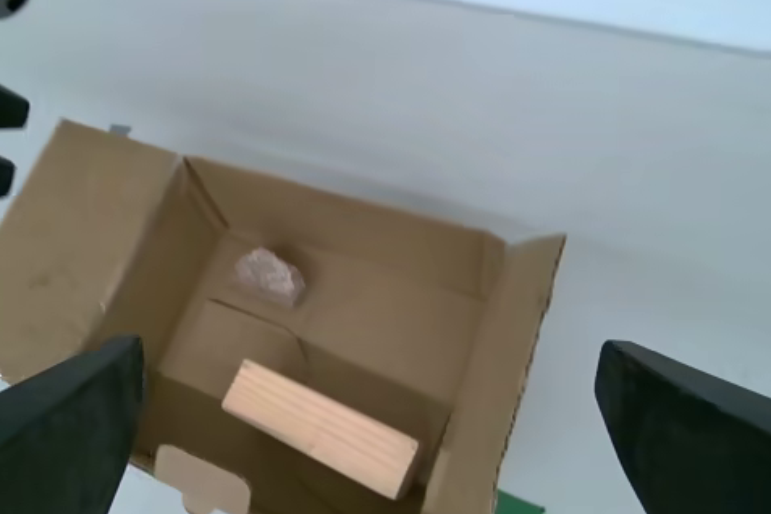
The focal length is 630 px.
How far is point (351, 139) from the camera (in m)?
0.557
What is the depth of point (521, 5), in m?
0.582
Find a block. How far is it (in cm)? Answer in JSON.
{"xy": [341, 437], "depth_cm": 37.8}
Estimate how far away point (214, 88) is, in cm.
61.3
